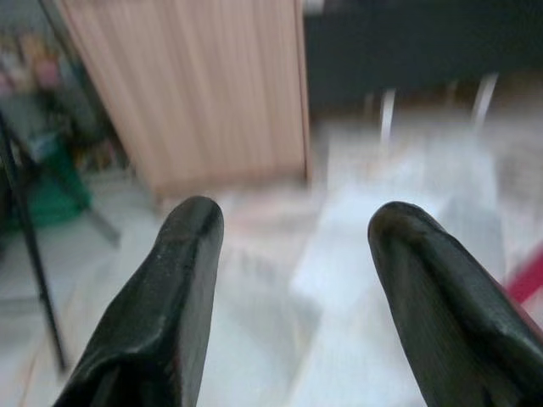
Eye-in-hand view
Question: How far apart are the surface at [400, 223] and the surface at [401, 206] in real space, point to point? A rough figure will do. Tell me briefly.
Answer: The estimated distance from the surface at [401, 206] to the surface at [400, 223] is 0.01 metres.

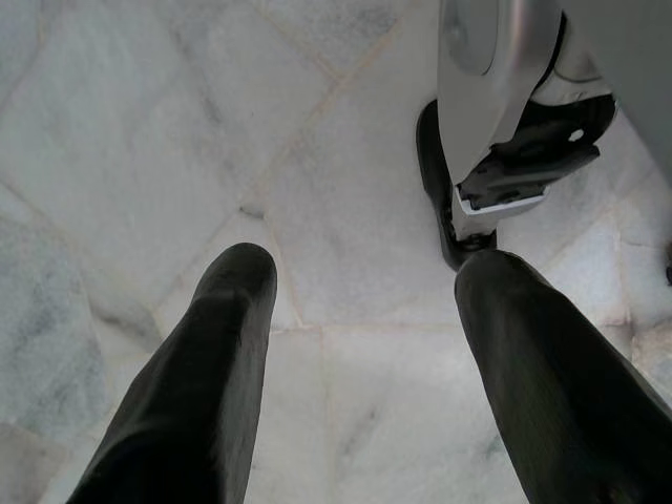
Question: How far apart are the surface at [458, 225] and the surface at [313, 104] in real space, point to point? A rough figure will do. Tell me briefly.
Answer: The estimated distance from the surface at [313, 104] to the surface at [458, 225] is 0.22 metres.

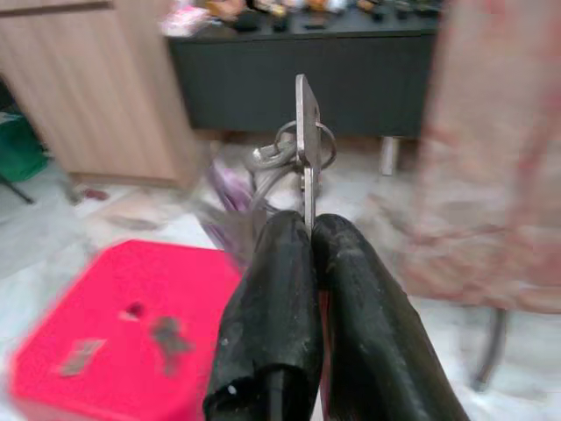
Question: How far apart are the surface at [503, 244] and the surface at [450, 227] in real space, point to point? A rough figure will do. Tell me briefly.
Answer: The estimated distance from the surface at [450, 227] to the surface at [503, 244] is 0.09 metres.

